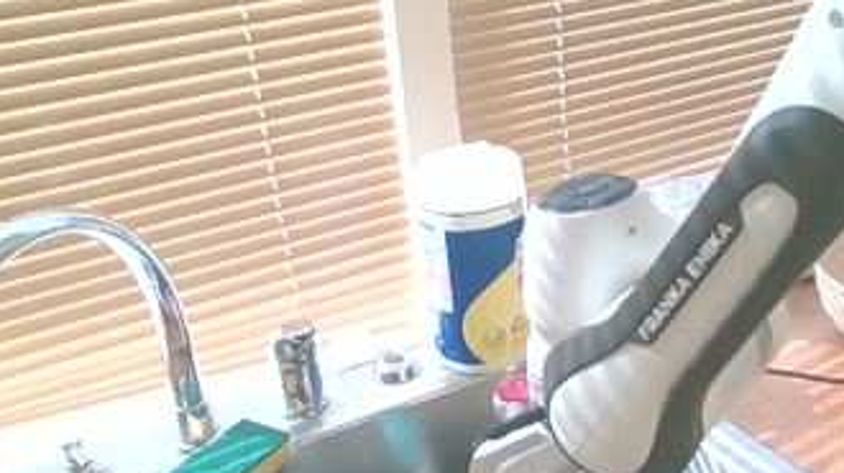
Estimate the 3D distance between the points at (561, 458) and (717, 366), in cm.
23.7
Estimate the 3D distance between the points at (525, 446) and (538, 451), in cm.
1.0
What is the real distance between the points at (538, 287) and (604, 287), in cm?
4.5
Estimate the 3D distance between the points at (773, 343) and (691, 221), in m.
0.166
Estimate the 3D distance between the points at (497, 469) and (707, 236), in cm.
27.9
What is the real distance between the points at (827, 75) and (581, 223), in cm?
20.9
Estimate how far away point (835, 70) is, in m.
0.465
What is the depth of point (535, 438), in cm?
71.4
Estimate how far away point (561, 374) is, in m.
0.567
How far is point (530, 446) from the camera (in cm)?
70.7
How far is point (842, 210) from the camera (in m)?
0.465
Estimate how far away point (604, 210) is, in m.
0.635
